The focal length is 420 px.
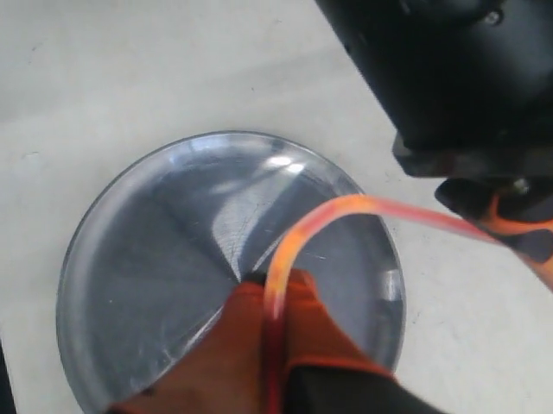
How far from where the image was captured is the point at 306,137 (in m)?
0.38

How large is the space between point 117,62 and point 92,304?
0.21 m

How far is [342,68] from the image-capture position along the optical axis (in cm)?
41.4

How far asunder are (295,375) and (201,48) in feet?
1.21

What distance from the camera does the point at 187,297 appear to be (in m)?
0.32

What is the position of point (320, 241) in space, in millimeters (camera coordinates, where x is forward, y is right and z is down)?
(353, 38, 44)

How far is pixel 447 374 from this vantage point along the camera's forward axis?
335mm

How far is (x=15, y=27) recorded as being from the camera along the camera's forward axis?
1.217ft

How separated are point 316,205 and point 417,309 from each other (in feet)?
0.38

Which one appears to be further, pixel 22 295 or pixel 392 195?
pixel 392 195

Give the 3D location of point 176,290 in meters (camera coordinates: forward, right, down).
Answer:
(0.322, -0.074, 0.077)

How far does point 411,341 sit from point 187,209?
207mm

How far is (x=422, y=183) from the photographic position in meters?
0.39

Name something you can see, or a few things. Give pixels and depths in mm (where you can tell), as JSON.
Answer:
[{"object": "thin red-orange flexible stick", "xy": [346, 206]}, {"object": "round shiny silver metal plate", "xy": [148, 260], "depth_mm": 324}]

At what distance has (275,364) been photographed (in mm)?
97

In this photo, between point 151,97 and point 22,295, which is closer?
point 22,295

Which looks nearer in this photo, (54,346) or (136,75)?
(54,346)

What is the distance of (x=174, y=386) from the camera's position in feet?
0.21
